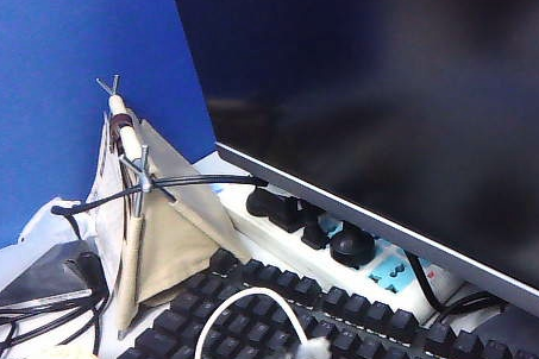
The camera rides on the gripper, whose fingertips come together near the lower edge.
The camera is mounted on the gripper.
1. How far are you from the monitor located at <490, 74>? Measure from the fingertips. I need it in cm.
15.7 cm
